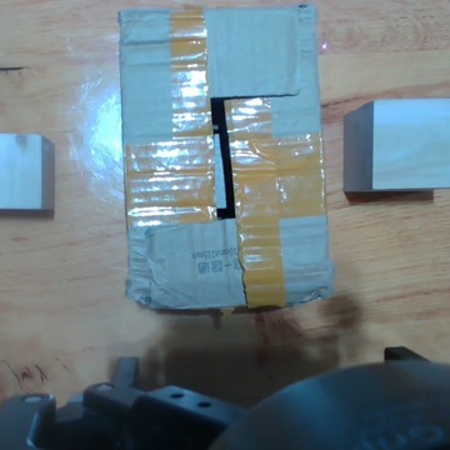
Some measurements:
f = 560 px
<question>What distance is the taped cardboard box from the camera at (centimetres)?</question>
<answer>31.0 cm</answer>
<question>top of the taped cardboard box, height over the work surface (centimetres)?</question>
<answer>11.9 cm</answer>
